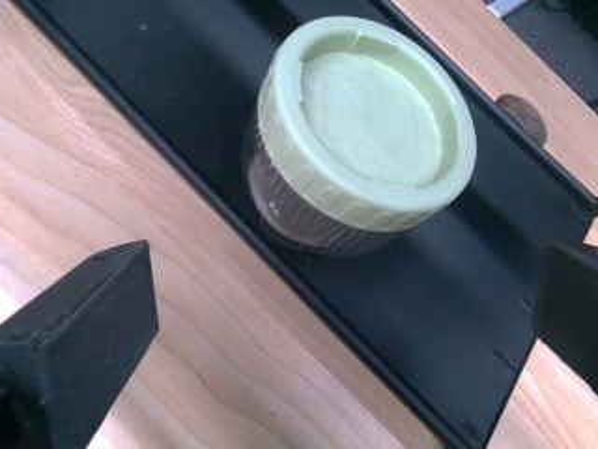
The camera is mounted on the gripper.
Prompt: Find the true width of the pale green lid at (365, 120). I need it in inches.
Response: I'd say 2.9 inches.

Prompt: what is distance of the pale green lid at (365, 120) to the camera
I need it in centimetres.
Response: I'd say 14.6 centimetres.

